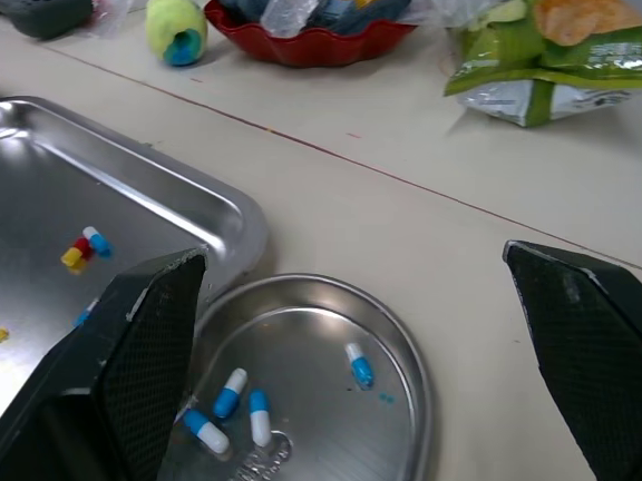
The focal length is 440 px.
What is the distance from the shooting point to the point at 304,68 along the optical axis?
1.414ft

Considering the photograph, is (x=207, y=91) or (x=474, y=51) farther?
(x=207, y=91)

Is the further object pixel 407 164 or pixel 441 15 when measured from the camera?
pixel 441 15

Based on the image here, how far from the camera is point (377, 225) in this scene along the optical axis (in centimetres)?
26.3

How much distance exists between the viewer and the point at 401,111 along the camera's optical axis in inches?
14.38

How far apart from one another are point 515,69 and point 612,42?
6.0cm

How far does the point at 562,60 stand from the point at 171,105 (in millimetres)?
311

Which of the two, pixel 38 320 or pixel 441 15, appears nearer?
pixel 38 320

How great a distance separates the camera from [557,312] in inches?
3.20

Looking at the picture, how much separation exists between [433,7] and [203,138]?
235mm

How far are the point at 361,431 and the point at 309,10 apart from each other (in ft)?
1.129

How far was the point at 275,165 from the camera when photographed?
311mm

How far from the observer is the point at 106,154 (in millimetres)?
310

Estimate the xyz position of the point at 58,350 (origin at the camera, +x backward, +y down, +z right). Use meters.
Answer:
(-0.061, 0.015, -0.037)

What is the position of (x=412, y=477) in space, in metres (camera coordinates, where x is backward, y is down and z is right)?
(-0.153, 0.083, 0.032)

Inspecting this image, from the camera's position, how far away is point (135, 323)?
6.5 cm

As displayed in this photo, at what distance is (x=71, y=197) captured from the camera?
29.3 centimetres

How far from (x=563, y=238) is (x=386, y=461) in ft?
0.552

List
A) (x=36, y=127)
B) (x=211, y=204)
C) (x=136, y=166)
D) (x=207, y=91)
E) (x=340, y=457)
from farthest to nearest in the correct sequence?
(x=207, y=91)
(x=36, y=127)
(x=136, y=166)
(x=211, y=204)
(x=340, y=457)

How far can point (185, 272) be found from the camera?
0.281ft

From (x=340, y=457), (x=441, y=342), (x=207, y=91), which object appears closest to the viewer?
(x=340, y=457)

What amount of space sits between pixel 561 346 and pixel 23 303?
9.89 inches

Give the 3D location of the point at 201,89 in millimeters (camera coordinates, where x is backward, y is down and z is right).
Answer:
(-401, -141, -112)
